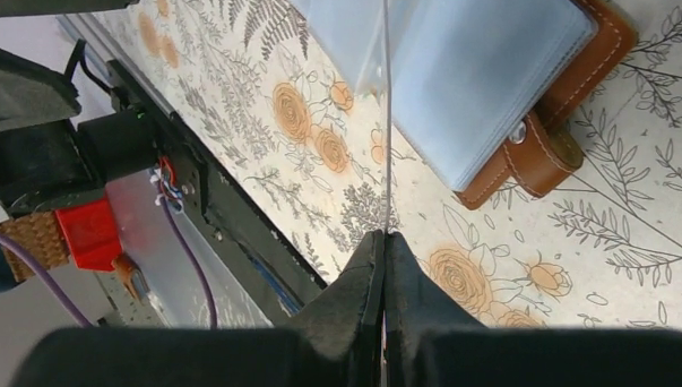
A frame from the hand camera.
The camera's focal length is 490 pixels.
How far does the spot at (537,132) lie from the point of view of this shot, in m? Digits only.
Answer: 0.166
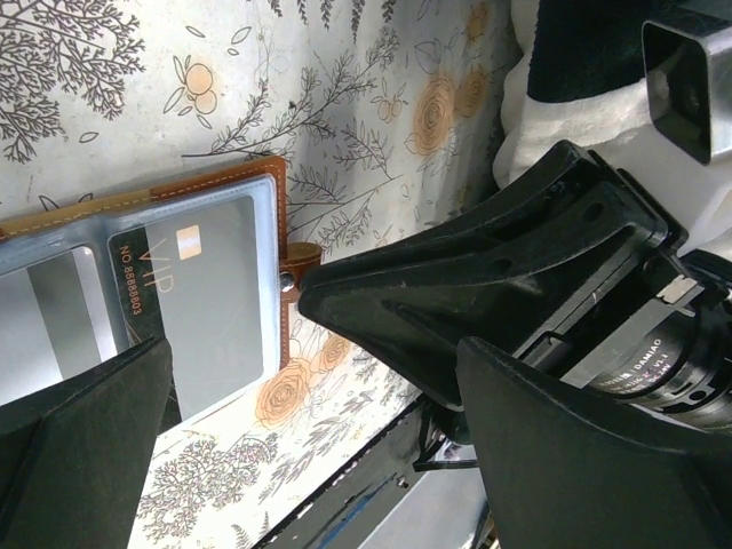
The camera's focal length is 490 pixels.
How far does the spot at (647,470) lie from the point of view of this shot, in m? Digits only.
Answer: 0.066
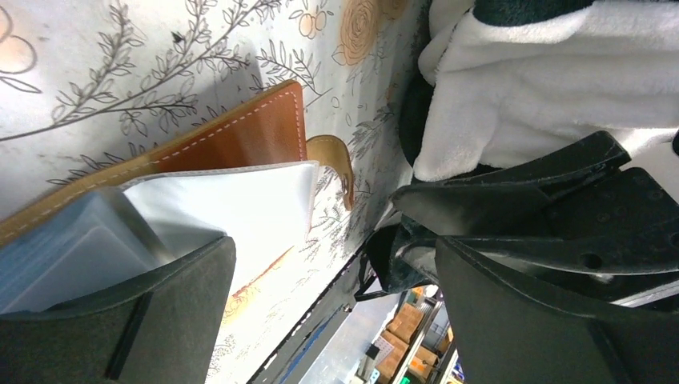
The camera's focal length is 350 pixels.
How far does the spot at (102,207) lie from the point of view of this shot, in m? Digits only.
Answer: 0.097
